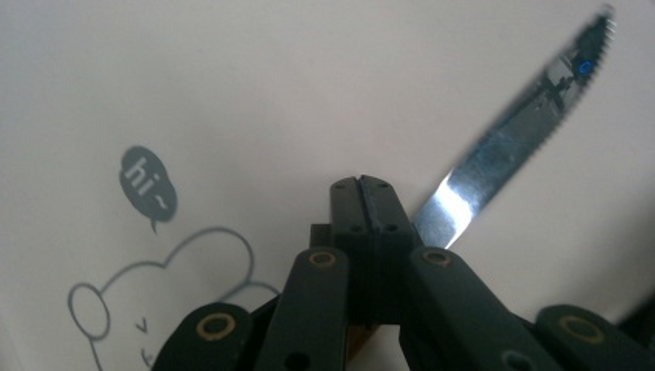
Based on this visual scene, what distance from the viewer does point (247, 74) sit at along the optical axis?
5.01 inches

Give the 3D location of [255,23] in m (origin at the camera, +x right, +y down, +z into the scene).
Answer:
(-0.027, -0.062, 0.129)

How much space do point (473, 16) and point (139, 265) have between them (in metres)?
0.150

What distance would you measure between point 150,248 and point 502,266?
0.123 meters

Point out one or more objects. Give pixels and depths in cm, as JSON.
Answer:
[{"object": "serrated blade", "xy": [510, 142], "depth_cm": 11.0}]

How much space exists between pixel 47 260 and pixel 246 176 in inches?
3.46

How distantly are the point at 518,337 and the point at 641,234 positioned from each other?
8.5 centimetres

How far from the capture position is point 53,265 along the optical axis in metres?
0.131

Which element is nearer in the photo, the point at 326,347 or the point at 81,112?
the point at 326,347

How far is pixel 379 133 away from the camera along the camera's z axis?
0.117 metres

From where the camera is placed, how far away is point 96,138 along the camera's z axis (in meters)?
0.134

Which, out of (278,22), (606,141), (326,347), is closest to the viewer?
(326,347)

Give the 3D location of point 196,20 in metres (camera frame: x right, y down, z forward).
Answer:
(-0.052, -0.066, 0.133)

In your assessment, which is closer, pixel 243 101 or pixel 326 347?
pixel 326 347

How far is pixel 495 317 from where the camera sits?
0.176 feet

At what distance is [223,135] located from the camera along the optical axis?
0.413ft

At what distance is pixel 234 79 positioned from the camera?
128 millimetres

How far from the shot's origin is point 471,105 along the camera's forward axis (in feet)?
0.372
